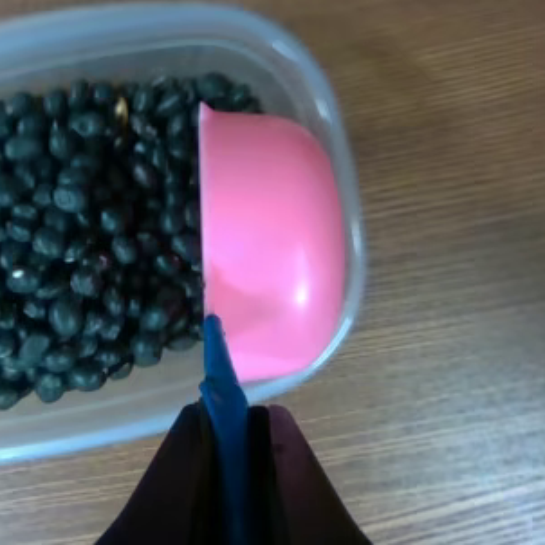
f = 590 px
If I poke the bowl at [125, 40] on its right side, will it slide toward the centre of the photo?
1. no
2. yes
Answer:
1
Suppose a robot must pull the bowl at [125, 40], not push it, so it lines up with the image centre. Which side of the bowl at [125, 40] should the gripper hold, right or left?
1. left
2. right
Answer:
2
